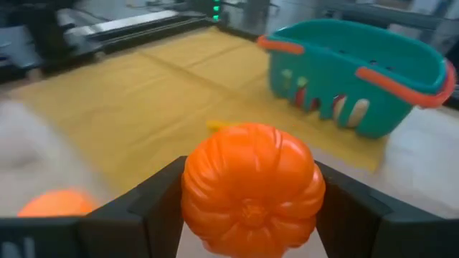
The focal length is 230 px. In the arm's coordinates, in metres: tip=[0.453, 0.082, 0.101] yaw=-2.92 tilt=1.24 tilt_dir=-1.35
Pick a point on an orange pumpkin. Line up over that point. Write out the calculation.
Orange pumpkin: at (250, 190)
Spot straight below the gripper: (251, 167)
Gap right in the image ≈ -0.004 m
Gap up in the image ≈ -0.027 m
Image right, in the arm's axes = (cos(yaw), sin(yaw)) = (cos(-2.92), sin(-2.92)) = (-0.976, -0.220)
Image up, in the arm's axes = (-sin(yaw), cos(yaw)) = (0.220, -0.976)
Move = gap right × image right + gap up × image up = -0.004 × (-0.976, -0.220) + (-0.027) × (0.220, -0.976) = (-0.002, 0.027) m
Target = tip + move = (0.453, 0.082) + (-0.002, 0.027) = (0.451, 0.109) m
Length of the move = √((-0.002)² + 0.027²) = 0.027 m
Already lined up (within 0.02 m)? 0.027 ≥ 0.02, so no
